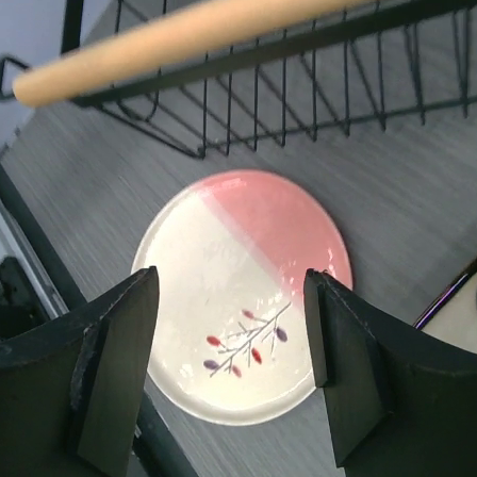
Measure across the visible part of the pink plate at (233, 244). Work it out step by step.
Actual size: about 21.0 cm
Opposite edges: (191, 413), (277, 176)
Apparent size = sqrt((277 - 191)^2 + (413 - 176)^2) = 252 px
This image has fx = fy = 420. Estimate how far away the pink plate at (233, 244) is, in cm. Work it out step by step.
Depth = focal length * actual size / apparent size = 420 * 21.0 / 252 = 35.0 cm
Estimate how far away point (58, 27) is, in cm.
56.5
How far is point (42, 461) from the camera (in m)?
0.070
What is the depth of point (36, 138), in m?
0.535
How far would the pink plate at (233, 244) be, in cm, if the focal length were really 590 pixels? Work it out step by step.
Depth = focal length * actual size / apparent size = 590 * 21.0 / 252 = 49.2 cm
